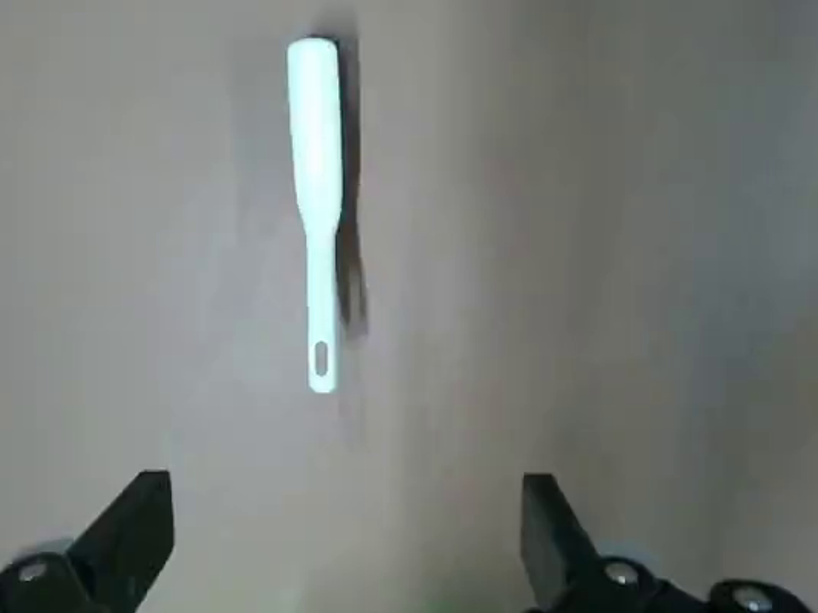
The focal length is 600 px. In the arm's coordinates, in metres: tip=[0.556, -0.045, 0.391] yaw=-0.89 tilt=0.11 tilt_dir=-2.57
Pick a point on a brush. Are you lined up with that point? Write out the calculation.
Brush: at (313, 207)
Where the gripper would land: (385, 246)
Offset right in the picture ≈ -0.057 m
Offset up in the picture ≈ 0.040 m
Picture right, in the arm's axes = (cos(yaw), sin(yaw)) = (cos(-0.89), sin(-0.89)) = (0.629, -0.777)
Picture up, in the arm's axes = (-sin(yaw), cos(yaw)) = (0.777, 0.629)
Move = offset right · picture right + offset up · picture up = -0.057 · (0.629, -0.777) + 0.040 · (0.777, 0.629) = (-0.005, 0.069) m
Goal = tip + move = (0.556, -0.045) + (-0.005, 0.069) = (0.551, 0.024) m
Distance to move = √((-0.005)² + 0.069²) = 0.069 m
Lined up (within 0.02 m)? 0.069 ≥ 0.02, so no
